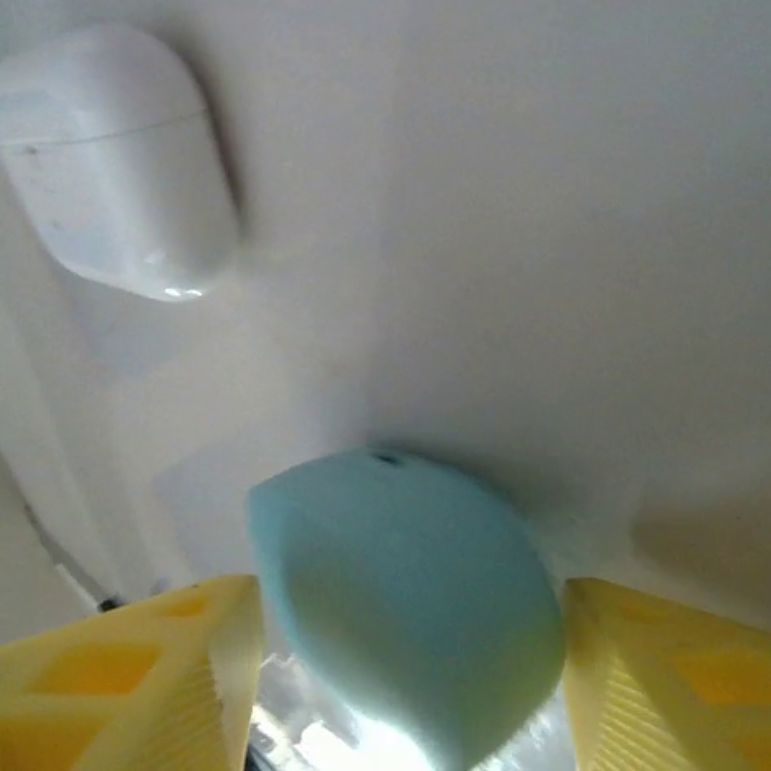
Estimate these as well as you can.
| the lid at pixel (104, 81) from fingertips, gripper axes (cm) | 4.5 left / 6.9 up / 3.2 forward |
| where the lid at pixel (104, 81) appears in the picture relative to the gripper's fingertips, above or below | above |
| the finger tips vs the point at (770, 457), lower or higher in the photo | lower |
